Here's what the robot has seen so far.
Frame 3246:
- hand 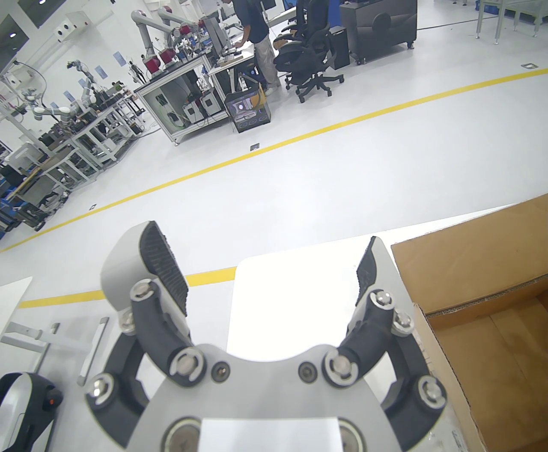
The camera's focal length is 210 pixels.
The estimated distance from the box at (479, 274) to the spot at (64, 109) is 18 ft.
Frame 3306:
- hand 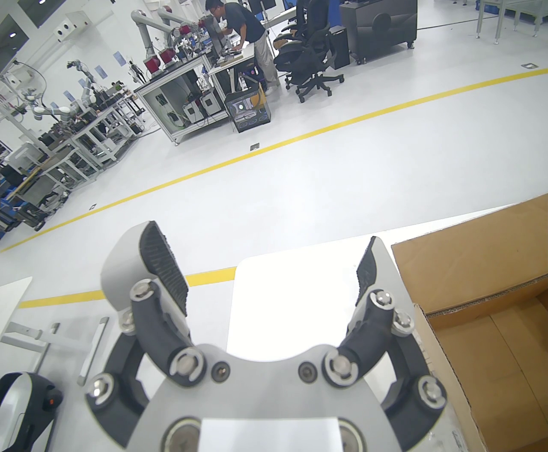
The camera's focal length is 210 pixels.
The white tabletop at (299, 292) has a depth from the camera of 2 ft.
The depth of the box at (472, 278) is 1 ft.
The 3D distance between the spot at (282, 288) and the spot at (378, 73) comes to 11 ft.
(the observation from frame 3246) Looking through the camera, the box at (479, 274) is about 1 ft away.
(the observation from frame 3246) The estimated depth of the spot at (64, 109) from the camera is 11 ft.
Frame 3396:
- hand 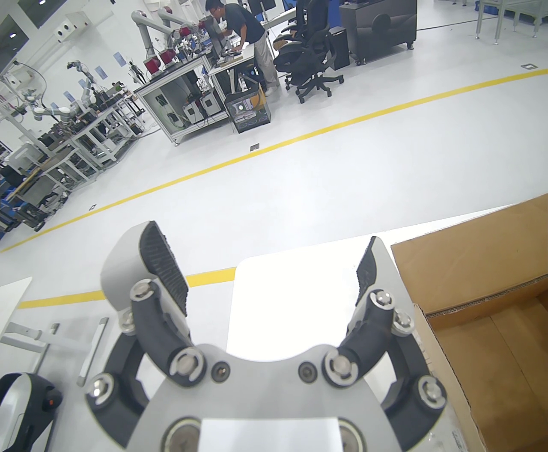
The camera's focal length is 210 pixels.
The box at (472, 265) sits 1 ft from the camera.
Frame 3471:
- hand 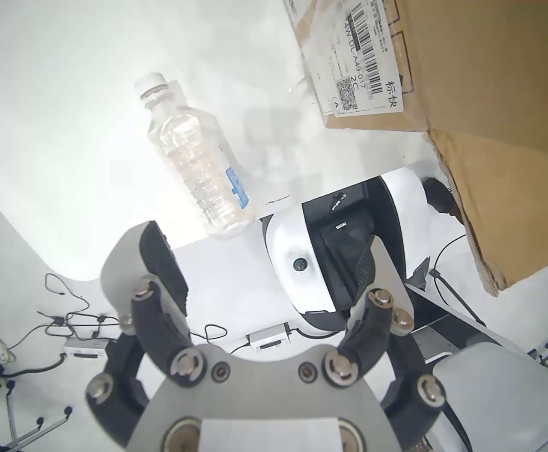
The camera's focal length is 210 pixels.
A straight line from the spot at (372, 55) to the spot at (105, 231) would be 1 ft long.
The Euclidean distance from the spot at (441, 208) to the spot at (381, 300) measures 4 ft.
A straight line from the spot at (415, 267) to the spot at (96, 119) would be 3 ft long.
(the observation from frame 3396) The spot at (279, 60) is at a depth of 9 ft.
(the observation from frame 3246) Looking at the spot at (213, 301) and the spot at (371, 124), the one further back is the spot at (371, 124).
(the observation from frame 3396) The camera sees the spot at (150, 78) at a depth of 10 ft.
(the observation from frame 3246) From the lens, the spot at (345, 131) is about 6 ft away.
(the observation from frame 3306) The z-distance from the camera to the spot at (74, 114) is 12 ft.
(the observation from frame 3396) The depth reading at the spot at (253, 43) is 9 ft.
